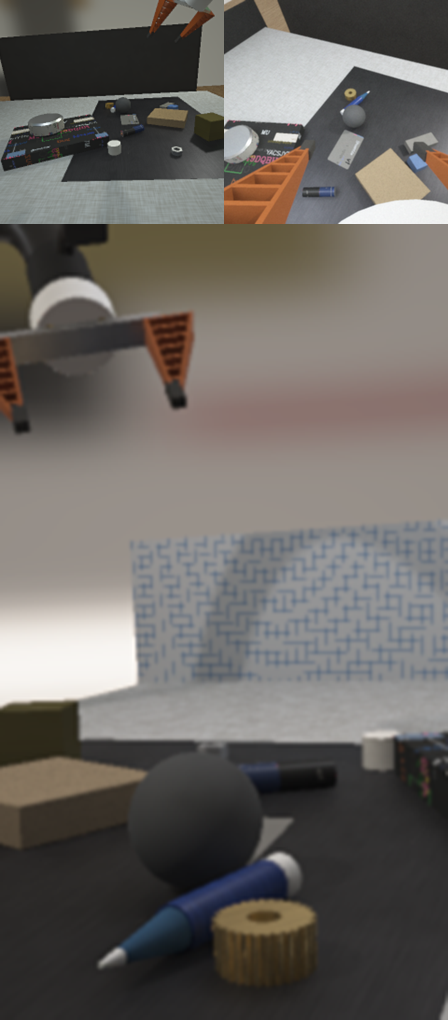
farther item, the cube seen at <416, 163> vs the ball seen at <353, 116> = ball
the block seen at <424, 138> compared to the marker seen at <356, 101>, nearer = block
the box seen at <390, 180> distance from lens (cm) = 31
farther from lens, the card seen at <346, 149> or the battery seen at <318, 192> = card
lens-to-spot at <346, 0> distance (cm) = 65
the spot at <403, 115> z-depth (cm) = 41
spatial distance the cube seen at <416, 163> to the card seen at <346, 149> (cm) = 15
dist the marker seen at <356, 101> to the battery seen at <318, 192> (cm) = 24
